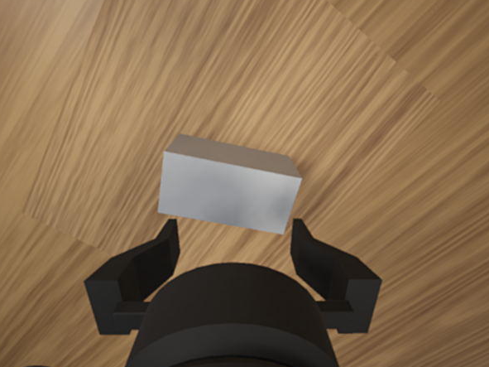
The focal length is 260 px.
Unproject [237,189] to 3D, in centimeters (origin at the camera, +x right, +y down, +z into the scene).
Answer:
(-0.5, 0.4, 17.4)

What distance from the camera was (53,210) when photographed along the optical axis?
23.2 centimetres

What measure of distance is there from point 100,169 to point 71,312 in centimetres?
18.5

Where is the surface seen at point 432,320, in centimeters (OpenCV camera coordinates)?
(21.7, 15.8, 30.5)

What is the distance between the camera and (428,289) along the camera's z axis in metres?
0.285

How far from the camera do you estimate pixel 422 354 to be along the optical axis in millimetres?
330

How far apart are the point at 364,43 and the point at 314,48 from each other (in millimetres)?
35

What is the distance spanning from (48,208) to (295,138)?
0.743 feet

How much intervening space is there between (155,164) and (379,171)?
0.632 ft

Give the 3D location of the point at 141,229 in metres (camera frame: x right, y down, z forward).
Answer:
(-0.097, 0.044, 0.243)

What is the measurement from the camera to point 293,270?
0.269 metres

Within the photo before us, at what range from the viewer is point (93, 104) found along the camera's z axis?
0.195 metres

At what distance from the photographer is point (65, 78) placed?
0.189 meters

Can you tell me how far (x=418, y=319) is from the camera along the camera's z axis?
0.304m

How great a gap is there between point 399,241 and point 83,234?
1.003ft

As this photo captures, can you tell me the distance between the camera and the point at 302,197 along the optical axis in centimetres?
23.3

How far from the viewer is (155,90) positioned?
192 millimetres
